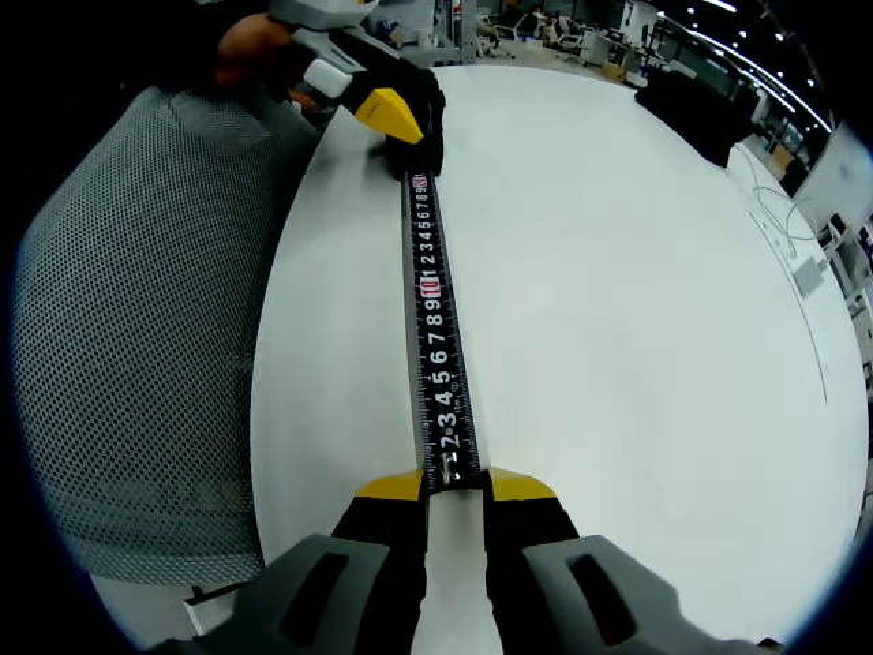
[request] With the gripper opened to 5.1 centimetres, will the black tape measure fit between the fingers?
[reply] yep
